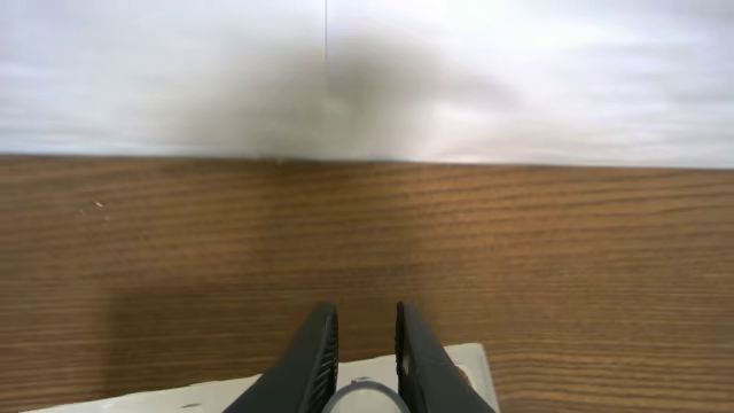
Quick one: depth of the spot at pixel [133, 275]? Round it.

0.23 m

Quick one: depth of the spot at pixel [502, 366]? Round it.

0.22 m

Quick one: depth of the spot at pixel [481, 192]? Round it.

0.27 m

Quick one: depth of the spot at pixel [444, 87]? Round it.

0.22 m

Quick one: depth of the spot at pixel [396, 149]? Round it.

0.27 m

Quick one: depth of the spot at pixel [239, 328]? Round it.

0.22 m

